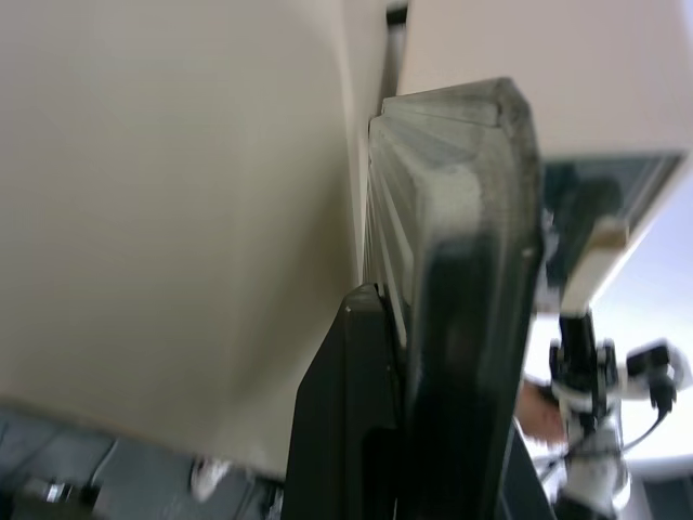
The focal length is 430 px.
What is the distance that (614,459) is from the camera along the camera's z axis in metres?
0.43

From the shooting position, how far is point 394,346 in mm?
67

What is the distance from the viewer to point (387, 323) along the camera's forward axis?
7.0 centimetres

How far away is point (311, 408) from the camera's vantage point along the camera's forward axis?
62 millimetres

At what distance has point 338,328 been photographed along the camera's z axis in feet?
0.23
